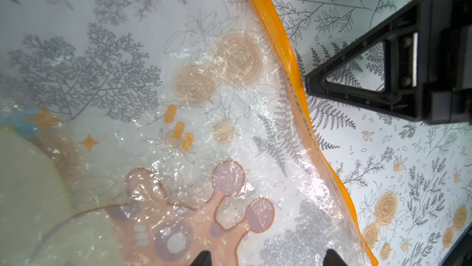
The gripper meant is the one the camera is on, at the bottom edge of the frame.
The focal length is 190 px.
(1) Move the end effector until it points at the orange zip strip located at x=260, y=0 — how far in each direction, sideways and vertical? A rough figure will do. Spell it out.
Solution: left zero centimetres and up twelve centimetres
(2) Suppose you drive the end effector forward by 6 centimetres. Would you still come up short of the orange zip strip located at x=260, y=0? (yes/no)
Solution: yes
